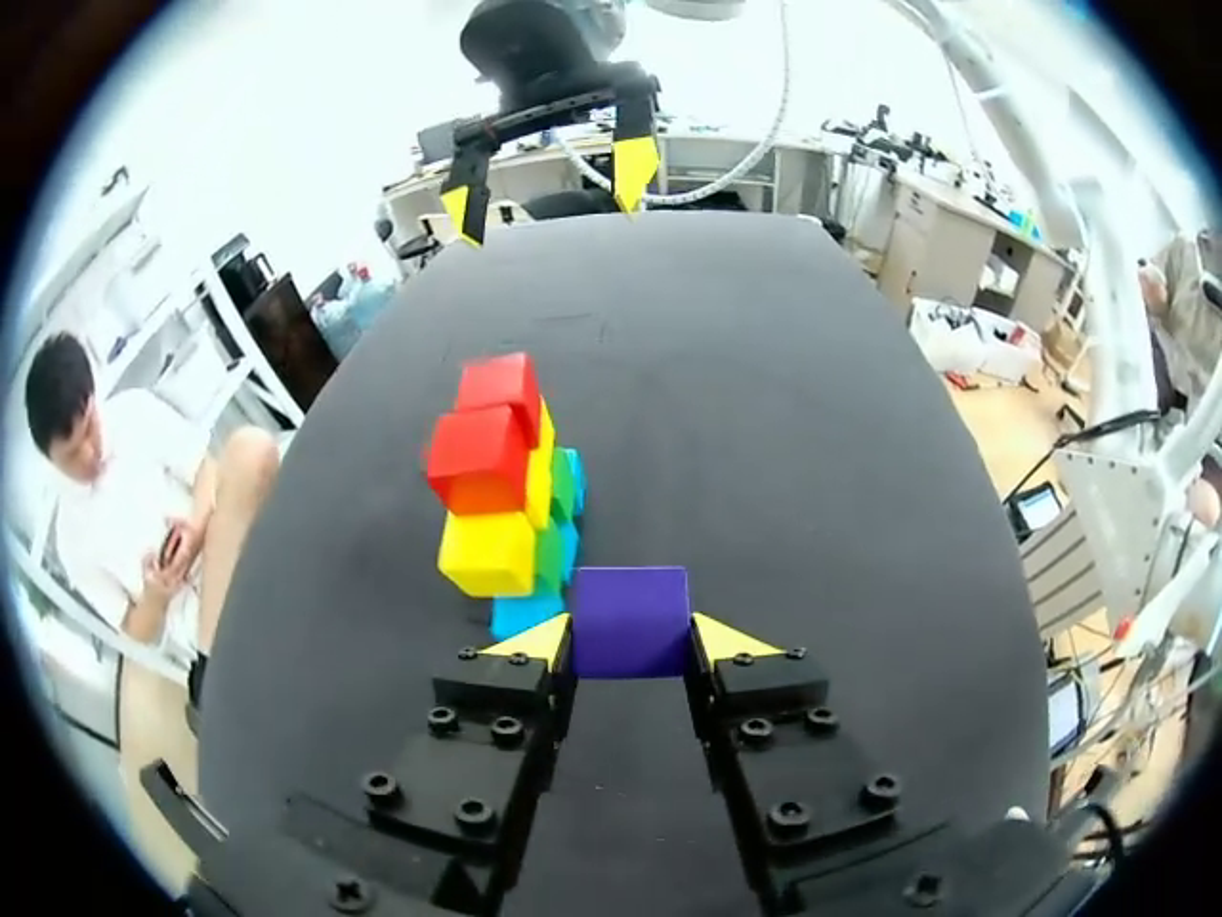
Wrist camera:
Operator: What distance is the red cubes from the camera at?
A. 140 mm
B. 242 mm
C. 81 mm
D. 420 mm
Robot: A
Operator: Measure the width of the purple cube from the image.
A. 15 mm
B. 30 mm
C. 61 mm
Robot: B
